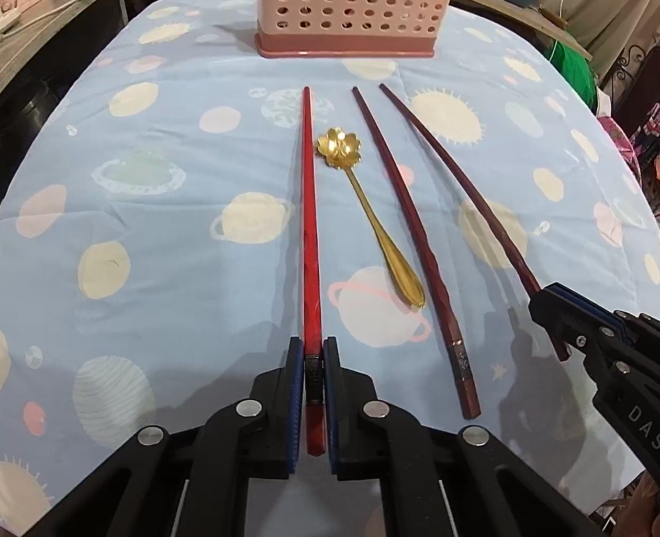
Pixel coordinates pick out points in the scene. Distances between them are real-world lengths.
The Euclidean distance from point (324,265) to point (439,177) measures 4.0 inches.
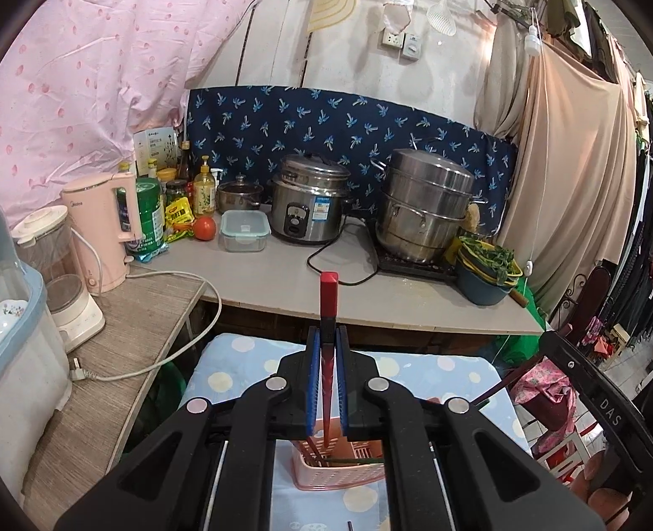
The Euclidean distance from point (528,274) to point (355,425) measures 40.5 inches.
